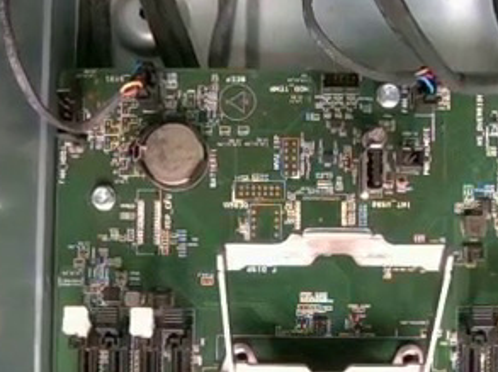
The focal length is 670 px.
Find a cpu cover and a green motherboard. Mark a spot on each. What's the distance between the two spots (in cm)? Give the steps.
Cpu cover: pixel (335, 252), depth ≈ 22.1 cm
Green motherboard: pixel (318, 155), depth ≈ 22.4 cm
Offset in the image plane ≈ 3.3 cm
Depth offset = 22.4 − 22.1 = 0.3 cm
Total distance = √(offset in the image plane² + depth offset²) = √(3.3² + 0.3²) = 3.3 cm
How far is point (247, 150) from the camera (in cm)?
22.4
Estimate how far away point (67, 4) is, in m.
0.233
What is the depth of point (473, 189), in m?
0.224
